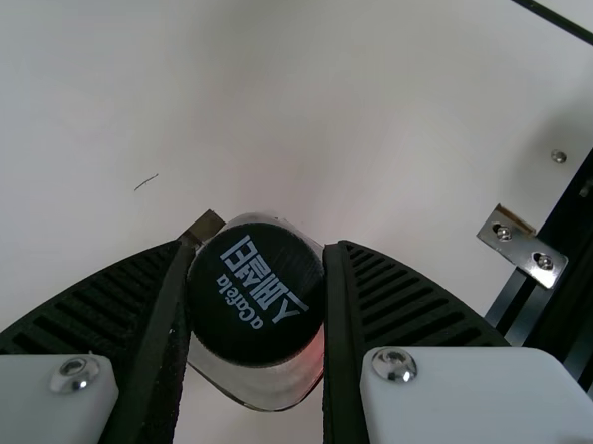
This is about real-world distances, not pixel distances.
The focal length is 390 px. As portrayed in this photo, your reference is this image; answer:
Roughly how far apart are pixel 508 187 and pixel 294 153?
0.191 meters

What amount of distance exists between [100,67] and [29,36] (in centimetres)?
8.2

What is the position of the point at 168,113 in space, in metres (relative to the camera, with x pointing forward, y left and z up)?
(0.349, 0.117, 0.098)

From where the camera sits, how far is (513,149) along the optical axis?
35.9 centimetres

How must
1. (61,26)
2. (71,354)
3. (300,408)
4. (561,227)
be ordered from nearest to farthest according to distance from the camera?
(71,354) < (300,408) < (561,227) < (61,26)

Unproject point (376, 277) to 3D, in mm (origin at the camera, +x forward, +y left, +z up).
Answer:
(105, -21, -15)

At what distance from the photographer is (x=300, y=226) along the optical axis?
32.4cm

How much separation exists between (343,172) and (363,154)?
0.086 ft

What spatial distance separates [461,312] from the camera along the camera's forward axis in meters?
0.089

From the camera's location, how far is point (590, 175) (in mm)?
356

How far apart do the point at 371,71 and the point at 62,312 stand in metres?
0.357

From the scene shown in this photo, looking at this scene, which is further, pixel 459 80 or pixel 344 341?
pixel 459 80

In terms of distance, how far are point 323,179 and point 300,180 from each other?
0.020m

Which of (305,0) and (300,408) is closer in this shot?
(300,408)

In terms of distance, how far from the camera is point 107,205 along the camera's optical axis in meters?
0.319

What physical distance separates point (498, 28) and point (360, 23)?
0.144m

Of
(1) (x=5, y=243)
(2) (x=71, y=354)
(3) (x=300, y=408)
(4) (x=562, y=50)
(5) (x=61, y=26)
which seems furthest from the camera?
(4) (x=562, y=50)

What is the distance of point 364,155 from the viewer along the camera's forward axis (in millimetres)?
348

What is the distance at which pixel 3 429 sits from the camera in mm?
57

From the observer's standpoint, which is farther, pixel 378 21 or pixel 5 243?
pixel 378 21

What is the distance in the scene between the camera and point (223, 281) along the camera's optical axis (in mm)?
109

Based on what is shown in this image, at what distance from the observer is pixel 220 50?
375mm

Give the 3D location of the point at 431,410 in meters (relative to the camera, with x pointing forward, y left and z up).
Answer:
(0.061, -0.021, -0.029)
